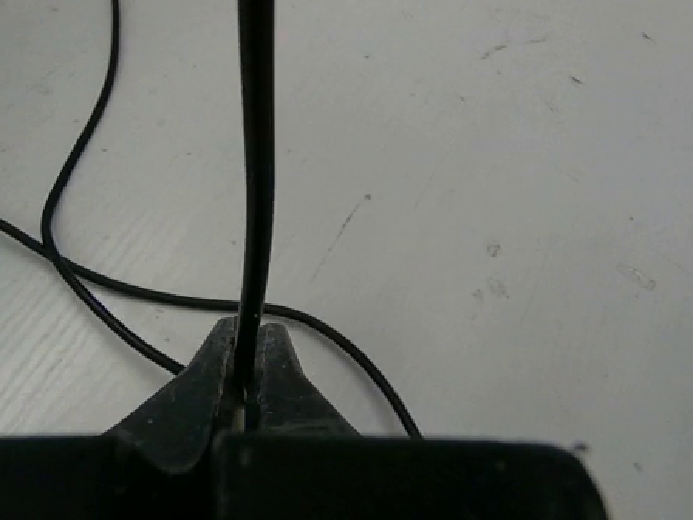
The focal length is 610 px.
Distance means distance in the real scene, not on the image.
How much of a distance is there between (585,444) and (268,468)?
0.18 metres

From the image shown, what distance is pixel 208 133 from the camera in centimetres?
22.8

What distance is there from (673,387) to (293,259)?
130 millimetres

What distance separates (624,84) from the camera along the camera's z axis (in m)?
0.28

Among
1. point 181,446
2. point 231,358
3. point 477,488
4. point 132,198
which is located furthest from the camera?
point 132,198

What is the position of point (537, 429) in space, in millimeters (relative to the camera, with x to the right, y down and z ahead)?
(58, 52, 191)

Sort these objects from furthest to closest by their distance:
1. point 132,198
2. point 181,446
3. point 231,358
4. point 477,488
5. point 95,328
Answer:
1. point 132,198
2. point 95,328
3. point 231,358
4. point 181,446
5. point 477,488

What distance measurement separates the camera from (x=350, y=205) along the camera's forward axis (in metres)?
0.22

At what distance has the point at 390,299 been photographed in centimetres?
20.5

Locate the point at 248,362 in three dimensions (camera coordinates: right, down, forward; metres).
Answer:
(-0.019, 0.019, 0.113)

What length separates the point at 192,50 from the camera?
0.25 meters

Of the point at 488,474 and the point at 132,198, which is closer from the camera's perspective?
the point at 488,474

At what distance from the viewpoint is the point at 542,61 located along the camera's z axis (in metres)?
0.28

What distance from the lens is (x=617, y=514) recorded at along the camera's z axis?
0.600 ft

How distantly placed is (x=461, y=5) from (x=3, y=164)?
21.0cm

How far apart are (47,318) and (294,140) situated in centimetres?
11.1

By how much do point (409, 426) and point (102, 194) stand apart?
13.0 centimetres

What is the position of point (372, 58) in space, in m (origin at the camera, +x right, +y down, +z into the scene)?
(0.010, -0.086, 0.261)

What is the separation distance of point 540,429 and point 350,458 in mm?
173

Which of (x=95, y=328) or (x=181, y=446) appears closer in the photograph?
(x=181, y=446)

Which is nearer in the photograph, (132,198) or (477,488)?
(477,488)

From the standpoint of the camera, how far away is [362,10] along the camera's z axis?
27.6 cm

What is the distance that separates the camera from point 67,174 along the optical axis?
0.681 feet
